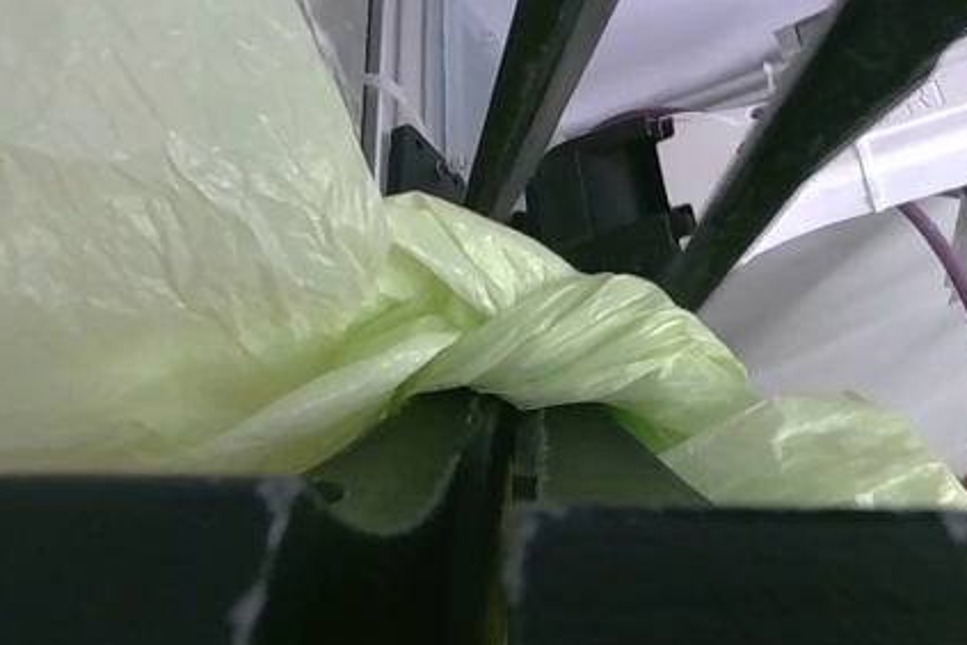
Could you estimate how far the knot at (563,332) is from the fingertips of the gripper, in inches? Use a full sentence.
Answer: Right now, the knot at (563,332) is 1.9 in from the gripper tips.
